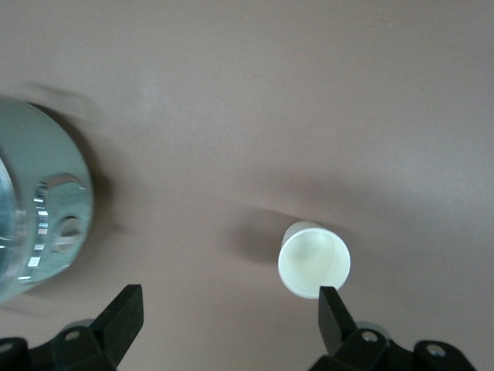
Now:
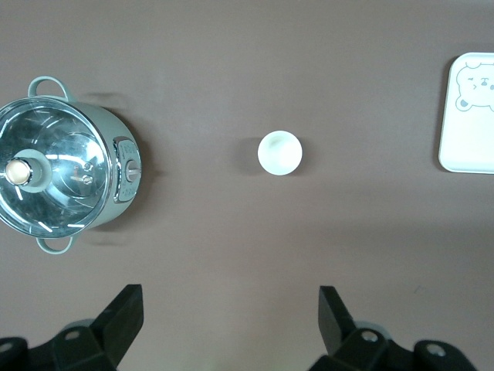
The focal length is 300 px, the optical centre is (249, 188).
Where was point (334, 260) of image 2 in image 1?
out of view
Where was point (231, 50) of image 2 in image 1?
[268, 72]
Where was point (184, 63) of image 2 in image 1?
[192, 75]
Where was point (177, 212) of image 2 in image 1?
hidden
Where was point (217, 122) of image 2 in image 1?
[222, 175]
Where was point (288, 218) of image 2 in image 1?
[294, 334]
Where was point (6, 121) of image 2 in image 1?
out of view
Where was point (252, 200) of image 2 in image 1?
[248, 298]
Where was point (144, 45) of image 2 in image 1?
[136, 32]
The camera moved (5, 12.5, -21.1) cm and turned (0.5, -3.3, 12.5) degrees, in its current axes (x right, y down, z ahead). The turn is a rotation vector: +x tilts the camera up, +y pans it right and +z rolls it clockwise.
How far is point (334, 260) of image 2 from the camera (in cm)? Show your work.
In image 1: out of view, so can't triangulate
Estimated depth ≈ 62.7 cm
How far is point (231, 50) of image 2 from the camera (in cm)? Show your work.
In image 1: (268, 72)
Lens distortion: small
Corrected for the turn = (268, 72) rotated by (-0.5, 3.3, -12.5) degrees = (260, 71)
Parallax in x = 260 − 231 = 29 px
Pixels from centre = 260 − 249 = 11 px
Depth = (focal length × move right − pixels from centre × move ahead) / parallax = (300 × 5 − 11 × (-21.1)) / 29 = (1500 − (-232.1)) / 29 = 1732.1 / 29 = 59.7 cm
